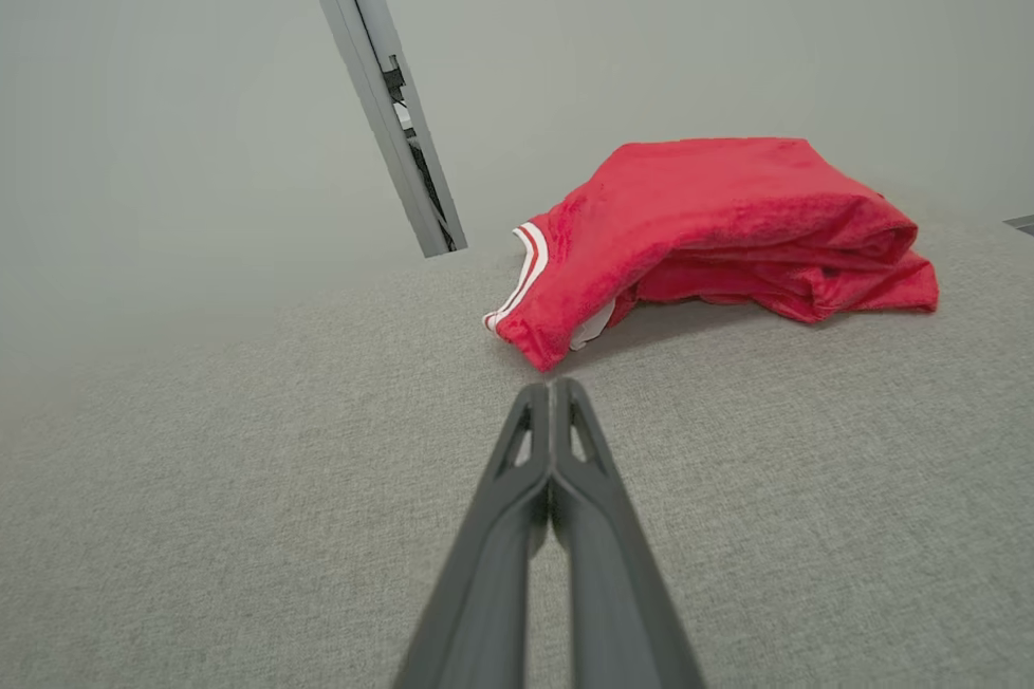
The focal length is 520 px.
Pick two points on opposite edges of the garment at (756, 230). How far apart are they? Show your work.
Actual size ≈ 19.9 cm
Endpoints: (522, 267), (896, 209)
Apparent size = √((896 − 522)² + (267 − 209)²) = 378 px
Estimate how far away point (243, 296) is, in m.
0.756
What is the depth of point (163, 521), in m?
0.246
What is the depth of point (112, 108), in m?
0.607
